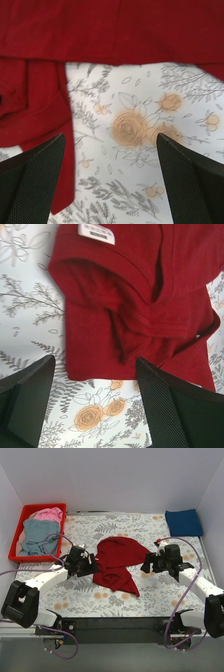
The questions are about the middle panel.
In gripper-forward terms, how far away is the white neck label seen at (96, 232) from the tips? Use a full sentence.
The forward distance from the fingertips along the gripper's axis to the white neck label seen at (96, 232) is 50 mm.
